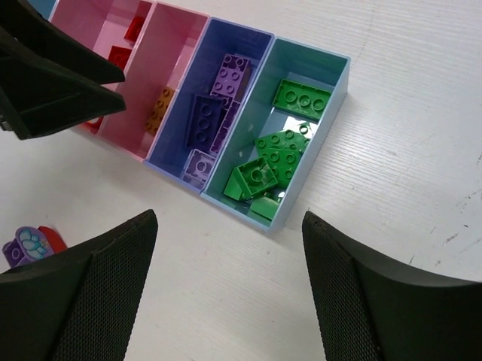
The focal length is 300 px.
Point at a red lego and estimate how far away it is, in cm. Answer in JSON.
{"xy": [132, 26], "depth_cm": 38.7}
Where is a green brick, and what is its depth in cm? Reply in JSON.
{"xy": [300, 99], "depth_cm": 32.2}
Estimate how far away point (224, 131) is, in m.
0.344
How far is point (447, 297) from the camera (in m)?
0.047
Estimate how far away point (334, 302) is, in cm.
10.0
